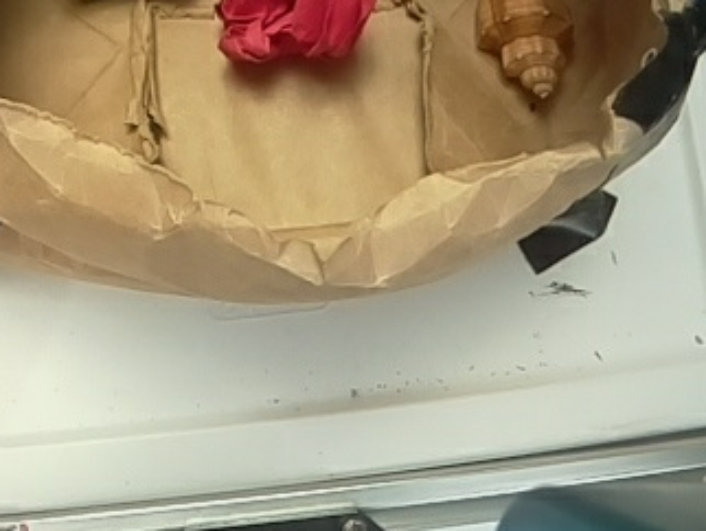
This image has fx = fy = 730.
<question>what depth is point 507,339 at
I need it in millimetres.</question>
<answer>299mm</answer>
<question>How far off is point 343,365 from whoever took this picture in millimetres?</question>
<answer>286mm</answer>
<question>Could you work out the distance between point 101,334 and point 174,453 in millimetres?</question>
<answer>54mm</answer>
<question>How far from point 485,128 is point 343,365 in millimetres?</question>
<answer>110mm</answer>
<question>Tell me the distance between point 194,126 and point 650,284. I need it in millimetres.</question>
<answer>192mm</answer>
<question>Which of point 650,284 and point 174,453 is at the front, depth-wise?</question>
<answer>Point 174,453</answer>
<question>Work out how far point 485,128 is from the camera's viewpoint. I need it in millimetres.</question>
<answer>304mm</answer>
